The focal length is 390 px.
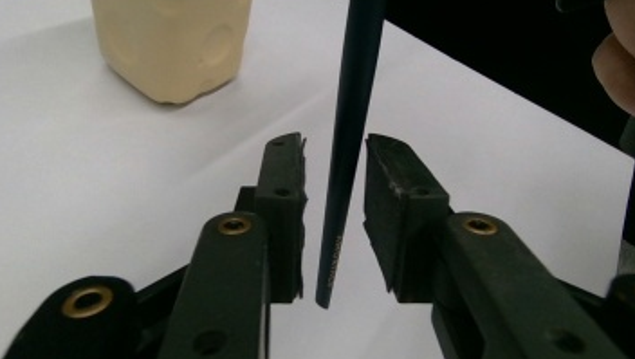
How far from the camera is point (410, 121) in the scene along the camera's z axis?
331 mm

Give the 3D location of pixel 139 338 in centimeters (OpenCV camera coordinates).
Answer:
(-2.9, 2.6, 6.3)

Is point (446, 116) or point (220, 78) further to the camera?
point (446, 116)

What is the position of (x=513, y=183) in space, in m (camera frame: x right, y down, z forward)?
(0.156, 0.003, 0.315)

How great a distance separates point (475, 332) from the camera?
7.4 centimetres

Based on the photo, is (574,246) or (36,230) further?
(574,246)

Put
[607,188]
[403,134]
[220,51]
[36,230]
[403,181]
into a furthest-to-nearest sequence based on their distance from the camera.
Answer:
[607,188] > [403,134] > [220,51] > [36,230] > [403,181]

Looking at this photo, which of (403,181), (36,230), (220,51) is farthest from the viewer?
(220,51)

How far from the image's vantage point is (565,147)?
368 mm

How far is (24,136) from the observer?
0.224m

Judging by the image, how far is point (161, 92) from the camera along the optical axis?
0.254m

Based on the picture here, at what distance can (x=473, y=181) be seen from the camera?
0.304 metres

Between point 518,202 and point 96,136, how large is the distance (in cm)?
30.1

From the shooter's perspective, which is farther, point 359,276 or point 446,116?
point 446,116

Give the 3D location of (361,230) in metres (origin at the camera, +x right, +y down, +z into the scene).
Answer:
(0.028, 0.031, 0.247)

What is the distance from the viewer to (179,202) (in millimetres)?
224

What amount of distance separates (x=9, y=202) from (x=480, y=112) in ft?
1.194

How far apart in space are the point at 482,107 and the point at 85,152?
335 mm

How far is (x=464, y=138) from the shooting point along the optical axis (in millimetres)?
337

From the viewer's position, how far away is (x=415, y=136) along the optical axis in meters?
0.321

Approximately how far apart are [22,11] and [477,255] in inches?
14.59

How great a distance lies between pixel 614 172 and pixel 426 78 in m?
0.190

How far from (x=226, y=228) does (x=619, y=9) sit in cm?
13.3
